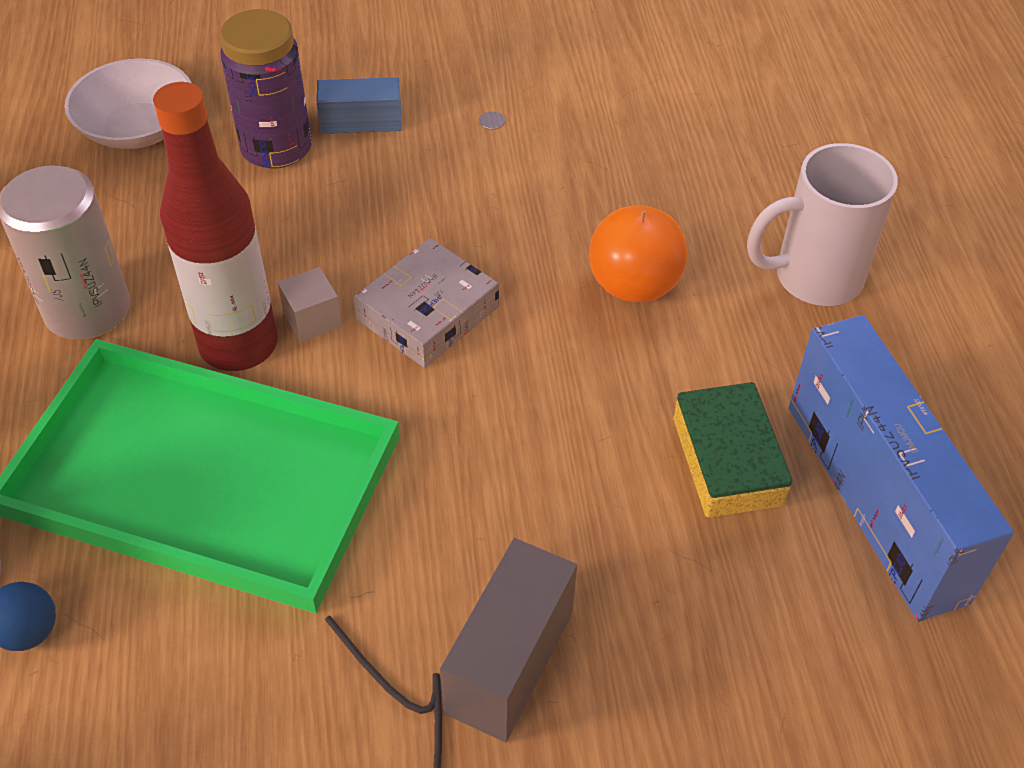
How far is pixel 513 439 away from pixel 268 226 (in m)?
0.29

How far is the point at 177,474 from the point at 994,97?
2.589 ft

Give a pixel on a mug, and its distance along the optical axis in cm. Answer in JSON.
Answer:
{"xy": [828, 228], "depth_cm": 92.7}

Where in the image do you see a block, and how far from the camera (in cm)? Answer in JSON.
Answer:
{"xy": [310, 304], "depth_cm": 93.8}

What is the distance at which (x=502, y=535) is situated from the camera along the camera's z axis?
33.71 inches

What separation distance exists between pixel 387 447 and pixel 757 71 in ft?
1.77

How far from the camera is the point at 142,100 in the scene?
1.13m

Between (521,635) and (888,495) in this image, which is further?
(888,495)

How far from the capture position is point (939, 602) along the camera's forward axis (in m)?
0.80

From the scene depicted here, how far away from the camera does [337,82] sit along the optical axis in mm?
1094

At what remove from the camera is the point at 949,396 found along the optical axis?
3.064 feet

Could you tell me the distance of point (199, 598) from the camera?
824 mm

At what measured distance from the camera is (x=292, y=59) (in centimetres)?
100.7

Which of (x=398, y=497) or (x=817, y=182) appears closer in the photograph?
(x=398, y=497)

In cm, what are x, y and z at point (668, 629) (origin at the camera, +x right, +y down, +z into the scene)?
(10.0, 15.8, 81.4)

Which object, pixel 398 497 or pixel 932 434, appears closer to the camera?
pixel 932 434

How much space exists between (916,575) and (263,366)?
48.3 cm

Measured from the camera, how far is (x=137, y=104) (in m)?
1.12

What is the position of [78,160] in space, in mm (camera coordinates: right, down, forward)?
(-370, -191, 1084)
